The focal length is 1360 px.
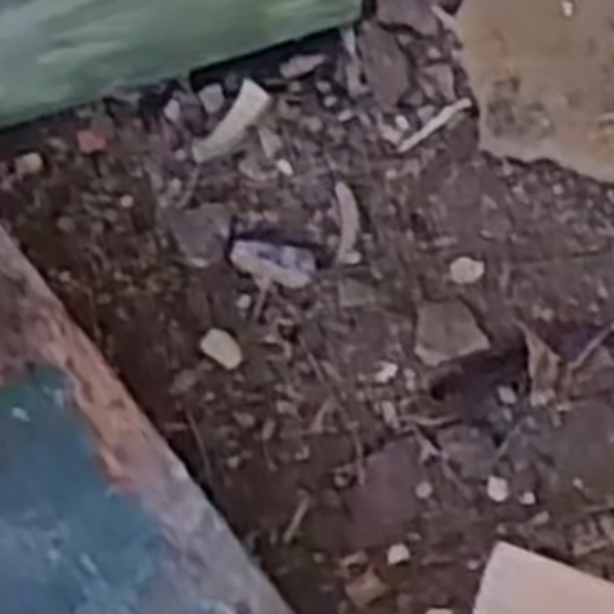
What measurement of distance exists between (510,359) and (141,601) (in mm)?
161

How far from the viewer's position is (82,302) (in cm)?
49.2

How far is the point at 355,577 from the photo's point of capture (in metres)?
0.44

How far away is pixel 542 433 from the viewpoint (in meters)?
0.46

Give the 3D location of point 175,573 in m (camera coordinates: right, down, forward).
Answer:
(-0.037, 0.074, 0.381)

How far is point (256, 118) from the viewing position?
52.7cm

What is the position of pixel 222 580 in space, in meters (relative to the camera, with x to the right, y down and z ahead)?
(-0.023, 0.076, 0.379)

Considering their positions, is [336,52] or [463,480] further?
[336,52]

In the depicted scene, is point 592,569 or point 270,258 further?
point 270,258

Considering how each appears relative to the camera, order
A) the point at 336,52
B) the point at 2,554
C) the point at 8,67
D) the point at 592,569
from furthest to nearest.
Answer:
1. the point at 336,52
2. the point at 8,67
3. the point at 592,569
4. the point at 2,554

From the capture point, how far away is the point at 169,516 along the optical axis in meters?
0.39

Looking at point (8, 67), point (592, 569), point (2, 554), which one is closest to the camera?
point (2, 554)

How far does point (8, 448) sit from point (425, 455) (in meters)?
0.14

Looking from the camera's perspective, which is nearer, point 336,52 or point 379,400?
point 379,400

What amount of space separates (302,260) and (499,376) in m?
0.08

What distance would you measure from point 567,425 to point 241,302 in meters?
0.12

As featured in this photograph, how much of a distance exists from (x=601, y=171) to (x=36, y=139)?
21.5 cm

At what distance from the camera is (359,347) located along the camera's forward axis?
473 millimetres

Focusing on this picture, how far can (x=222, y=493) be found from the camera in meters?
0.45

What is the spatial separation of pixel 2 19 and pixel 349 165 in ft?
0.44

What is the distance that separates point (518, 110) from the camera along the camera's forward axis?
51.4cm

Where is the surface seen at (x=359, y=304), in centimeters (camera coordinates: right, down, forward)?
(1.8, -0.1, 48.1)

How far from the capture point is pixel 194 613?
37.5 centimetres
